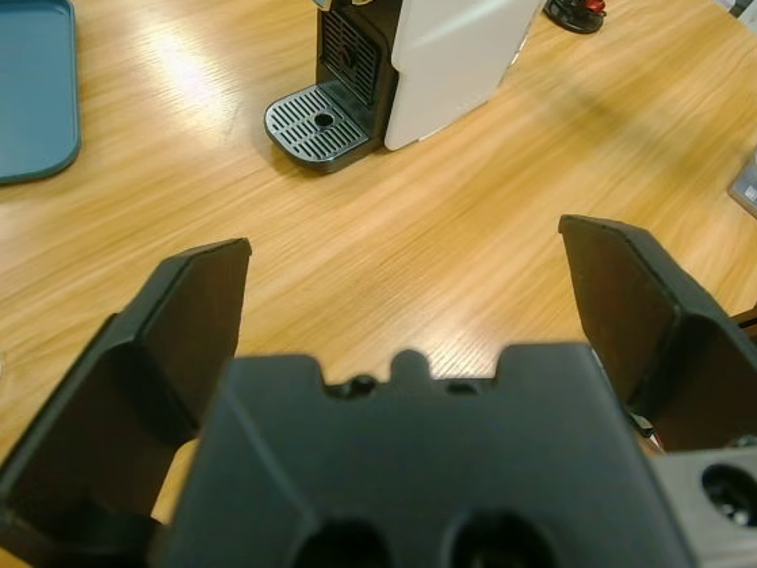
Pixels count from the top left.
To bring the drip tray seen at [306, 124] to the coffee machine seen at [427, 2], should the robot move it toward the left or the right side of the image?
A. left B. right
B
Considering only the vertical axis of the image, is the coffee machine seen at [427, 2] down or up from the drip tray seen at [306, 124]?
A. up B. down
A
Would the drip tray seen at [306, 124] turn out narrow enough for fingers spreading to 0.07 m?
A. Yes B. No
B
